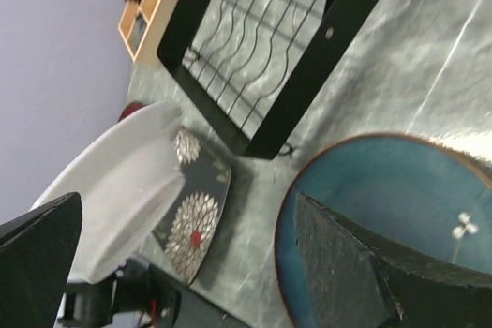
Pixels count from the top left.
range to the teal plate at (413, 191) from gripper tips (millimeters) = 231
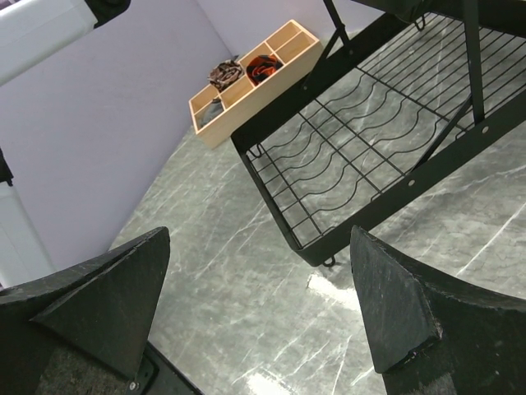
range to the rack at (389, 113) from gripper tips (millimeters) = 421
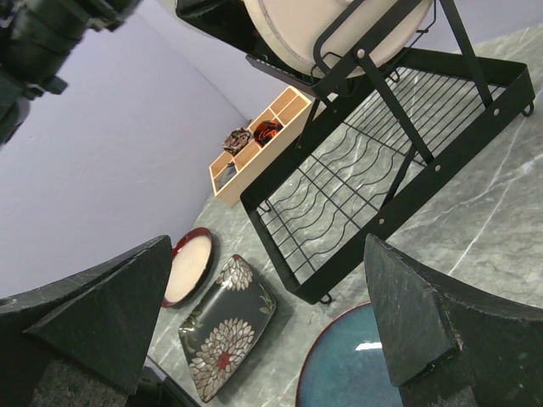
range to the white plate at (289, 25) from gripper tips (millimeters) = 228
